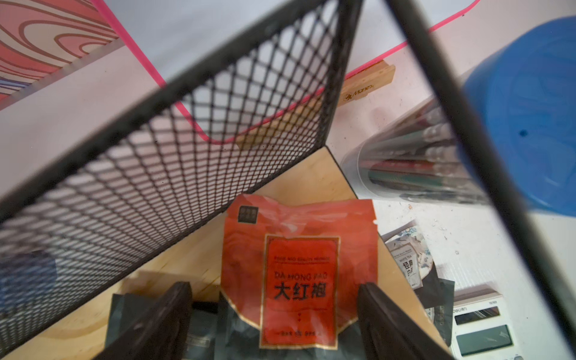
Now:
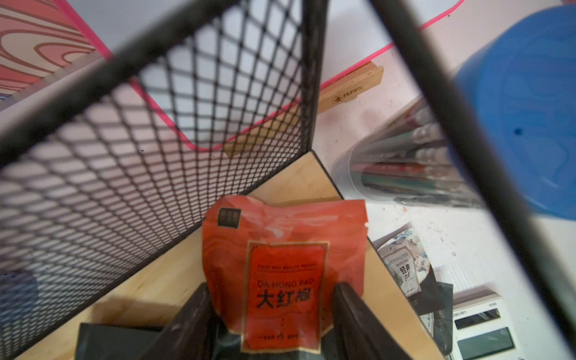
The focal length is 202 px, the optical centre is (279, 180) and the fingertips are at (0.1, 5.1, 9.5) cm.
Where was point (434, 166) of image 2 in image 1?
[443, 163]
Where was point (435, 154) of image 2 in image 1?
[444, 153]
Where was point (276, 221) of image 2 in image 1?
[290, 217]
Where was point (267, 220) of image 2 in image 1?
[282, 216]
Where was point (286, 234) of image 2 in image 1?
[299, 229]
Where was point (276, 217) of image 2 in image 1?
[290, 214]
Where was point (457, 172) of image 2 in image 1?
[464, 169]
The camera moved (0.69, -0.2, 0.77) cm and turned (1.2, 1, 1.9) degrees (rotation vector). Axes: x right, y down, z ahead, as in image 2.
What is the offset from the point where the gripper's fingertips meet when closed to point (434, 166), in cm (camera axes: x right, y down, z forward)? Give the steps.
Same point in image 1: (443, 163)
Lens distortion: small
With the camera's turn undone = (443, 163) rotated by (-1.2, -1, -1.9) degrees = (436, 162)
Parallax in y = 162 - 166 = -4 px, too small to triangulate
Depth by eye ~ 9.1 cm
Right of the camera = (x - centre x) * depth / focal length = (434 - 279) * 9.1 / 202 = 7.0 cm
Down from the camera = (y - centre y) * depth / focal length = (166 - 180) * 9.1 / 202 = -0.6 cm
From the fingertips = (right, down, depth) - fingertips = (7.0, -0.6, 9.1) - (0.1, 5.1, 9.5) = (6.9, -5.7, -0.4) cm
Between the fingers? no
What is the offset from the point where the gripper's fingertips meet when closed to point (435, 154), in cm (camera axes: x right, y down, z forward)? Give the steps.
Same point in image 1: (444, 153)
Lens distortion: small
With the camera's turn undone = (444, 153) rotated by (-1.2, -1, -1.9) degrees = (437, 152)
Parallax in x = 437 - 435 = 2 px, too small to triangulate
Depth by eye ~ 8.8 cm
Right of the camera = (x - centre x) * depth / focal length = (435 - 279) * 8.8 / 202 = 6.8 cm
Down from the camera = (y - centre y) * depth / focal length = (154 - 180) * 8.8 / 202 = -1.1 cm
From the fingertips = (right, down, depth) - fingertips = (6.8, -1.1, 8.8) - (0.1, 5.1, 9.5) = (6.7, -6.2, -0.7) cm
Between the fingers? no
